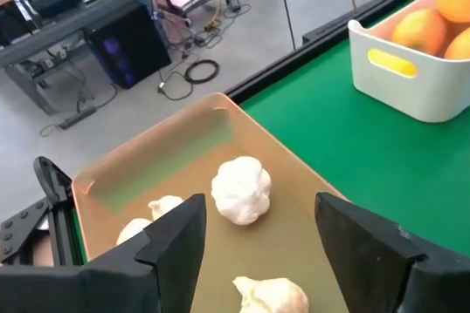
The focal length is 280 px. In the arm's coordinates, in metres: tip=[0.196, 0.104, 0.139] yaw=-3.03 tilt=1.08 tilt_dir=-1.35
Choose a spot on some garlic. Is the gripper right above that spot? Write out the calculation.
Garlic: pixel (241, 182)
Where the gripper would land: (282, 296)
Gap right in the image ≈ -0.025 m
Gap up in the image ≈ 0.092 m
Image right, in the arm's axes = (cos(yaw), sin(yaw)) = (cos(-3.03), sin(-3.03)) = (-0.994, -0.111)
Image up, in the arm's axes = (-sin(yaw), cos(yaw)) = (0.111, -0.994)
Move = gap right × image right + gap up × image up = -0.025 × (-0.994, -0.111) + 0.092 × (0.111, -0.994) = (0.035, -0.089) m
Target = tip + move = (0.196, 0.104) + (0.035, -0.089) = (0.231, 0.015) m
Length of the move = √(0.035² + (-0.089)²) = 0.096 m
Lined up (within 0.02 m)? 0.096 ≥ 0.02, so no
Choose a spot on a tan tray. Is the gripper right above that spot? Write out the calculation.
Tan tray: pixel (165, 164)
Where the gripper would land: (282, 296)
Gap right in the image ≈ -0.122 m
Gap up in the image ≈ 0.160 m
Image right, in the arm's axes = (cos(yaw), sin(yaw)) = (cos(-3.03), sin(-3.03)) = (-0.994, -0.111)
Image up, in the arm's axes = (-sin(yaw), cos(yaw)) = (0.111, -0.994)
Move = gap right × image right + gap up × image up = -0.122 × (-0.994, -0.111) + 0.160 × (0.111, -0.994) = (0.139, -0.145) m
Target = tip + move = (0.196, 0.104) + (0.139, -0.145) = (0.335, -0.041) m
Length of the move = √(0.139² + (-0.145)²) = 0.201 m
Lined up (within 0.02 m)? 0.201 ≥ 0.02, so no
